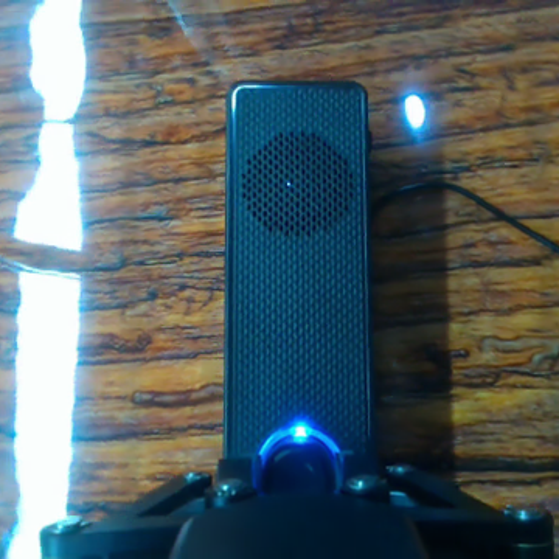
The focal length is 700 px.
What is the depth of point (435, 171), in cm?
33.5
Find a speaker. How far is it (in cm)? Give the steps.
Pixel: (297, 381)
Opposite edges: (298, 83), (298, 434)
Size in pixels = 434 - 83 = 351 px
Real size ~ 13.9 cm
Distance = focal length * real size / size in pixels = 700 * 13.9 / 351 = 27.7 cm
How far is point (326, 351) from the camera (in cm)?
26.9
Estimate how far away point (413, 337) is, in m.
0.326
